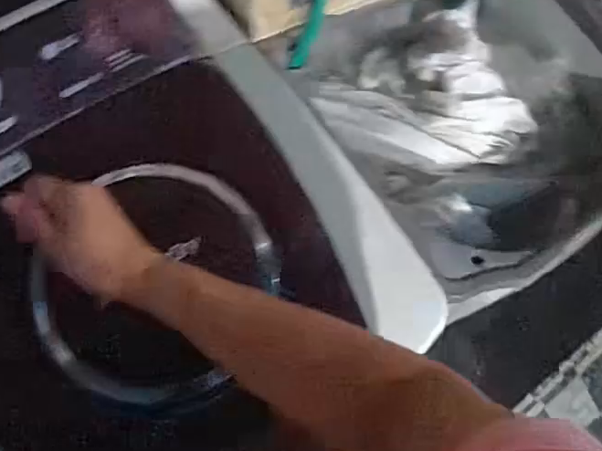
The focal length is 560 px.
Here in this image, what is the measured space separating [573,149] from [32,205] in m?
0.777

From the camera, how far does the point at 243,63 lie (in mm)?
566

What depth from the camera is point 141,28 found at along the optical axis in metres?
0.526

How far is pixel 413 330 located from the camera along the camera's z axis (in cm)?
49.4

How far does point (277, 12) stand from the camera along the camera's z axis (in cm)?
61.7

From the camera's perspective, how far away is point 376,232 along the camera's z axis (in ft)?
1.705

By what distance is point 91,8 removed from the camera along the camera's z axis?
49.6 cm

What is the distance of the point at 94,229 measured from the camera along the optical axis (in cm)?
39.2

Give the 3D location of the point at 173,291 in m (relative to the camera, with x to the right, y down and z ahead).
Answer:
(-0.091, 0.047, 0.392)

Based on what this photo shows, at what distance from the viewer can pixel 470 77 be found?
725mm

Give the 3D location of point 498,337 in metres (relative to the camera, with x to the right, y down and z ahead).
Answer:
(0.581, 0.318, 1.541)

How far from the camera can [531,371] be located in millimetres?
1539

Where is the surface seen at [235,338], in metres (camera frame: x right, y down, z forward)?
(-0.045, 0.078, 0.382)
